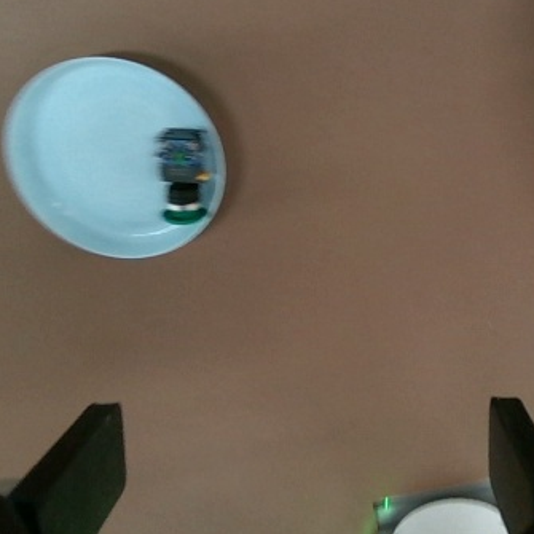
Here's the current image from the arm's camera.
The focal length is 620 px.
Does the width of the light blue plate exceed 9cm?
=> Yes.
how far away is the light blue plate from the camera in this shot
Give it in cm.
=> 53
